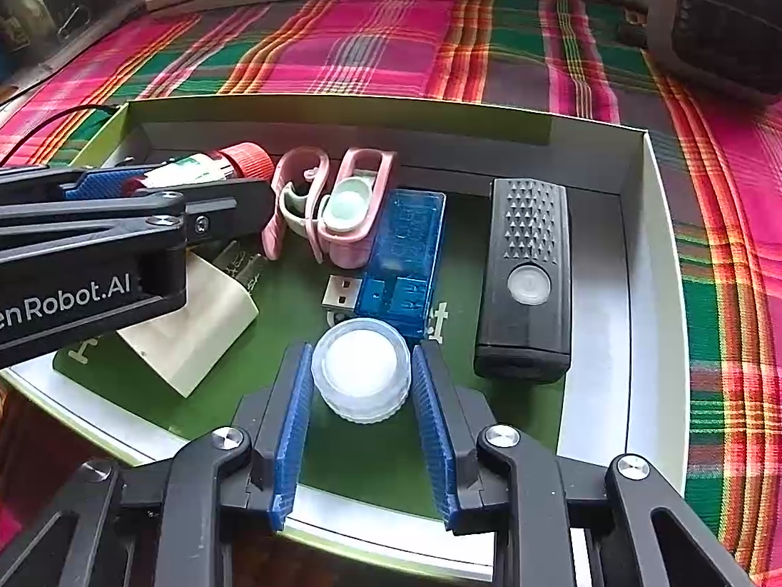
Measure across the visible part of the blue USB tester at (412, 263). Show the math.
Physical span ~ 2.1 cm
Endpoints: (372, 255), (437, 269)
Span in the image = sqrt((437 - 372)**2 + (269 - 255)**2) = 66 px
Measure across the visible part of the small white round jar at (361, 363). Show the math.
Physical span ~ 3.0 cm
Endpoints: (361, 318), (361, 424)
Span in the image = 424 - 318 = 106 px
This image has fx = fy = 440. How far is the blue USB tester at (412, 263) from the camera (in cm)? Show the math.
Depth = focal length * physical span / span in the image = 440 * 2.1 / 66 = 14.0 cm
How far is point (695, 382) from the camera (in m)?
0.111
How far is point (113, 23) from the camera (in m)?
0.443
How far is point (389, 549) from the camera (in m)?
0.098
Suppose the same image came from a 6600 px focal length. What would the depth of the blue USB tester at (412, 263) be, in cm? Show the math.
Depth = focal length * physical span / span in the image = 6600 * 2.1 / 66 = 210.0 cm
